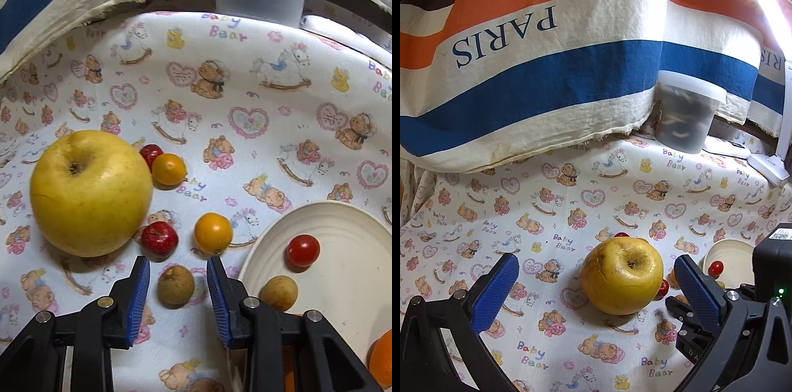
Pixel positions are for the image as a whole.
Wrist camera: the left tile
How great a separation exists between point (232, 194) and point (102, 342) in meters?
0.162

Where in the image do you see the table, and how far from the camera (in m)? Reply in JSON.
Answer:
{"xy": [282, 119], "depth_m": 0.163}

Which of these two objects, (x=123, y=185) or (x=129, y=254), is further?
(x=129, y=254)

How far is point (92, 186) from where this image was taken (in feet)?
0.337

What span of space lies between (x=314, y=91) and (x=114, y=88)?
0.194 meters

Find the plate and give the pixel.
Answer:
(386, 285)

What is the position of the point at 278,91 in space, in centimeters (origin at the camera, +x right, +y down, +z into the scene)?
(6.7, -8.3, 14.6)

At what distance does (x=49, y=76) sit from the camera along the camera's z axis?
0.204 m

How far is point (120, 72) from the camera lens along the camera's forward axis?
181mm

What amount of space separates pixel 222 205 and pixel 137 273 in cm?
10.5

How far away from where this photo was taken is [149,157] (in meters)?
0.192

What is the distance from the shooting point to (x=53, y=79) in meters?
0.206

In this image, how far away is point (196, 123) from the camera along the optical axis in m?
0.199

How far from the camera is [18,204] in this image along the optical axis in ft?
0.555

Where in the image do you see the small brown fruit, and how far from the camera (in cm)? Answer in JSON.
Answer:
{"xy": [176, 286], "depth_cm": 11.6}

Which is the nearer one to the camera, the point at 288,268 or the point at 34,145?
the point at 288,268

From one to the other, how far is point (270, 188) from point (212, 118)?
0.279 ft

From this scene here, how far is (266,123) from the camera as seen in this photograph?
0.566 ft

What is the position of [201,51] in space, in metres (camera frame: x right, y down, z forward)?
(0.007, -0.116, 0.142)
